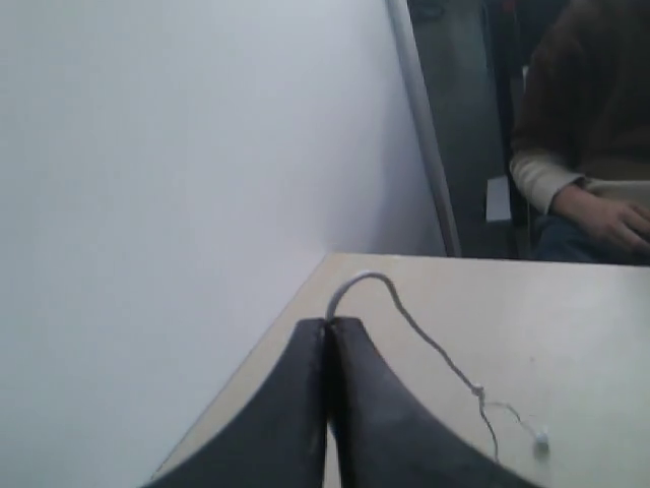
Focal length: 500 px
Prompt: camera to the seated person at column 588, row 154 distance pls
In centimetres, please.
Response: 103.8 centimeters.

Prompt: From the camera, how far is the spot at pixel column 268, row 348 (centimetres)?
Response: 78.2 centimeters.

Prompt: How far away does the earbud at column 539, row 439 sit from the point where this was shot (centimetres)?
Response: 53.6 centimeters.

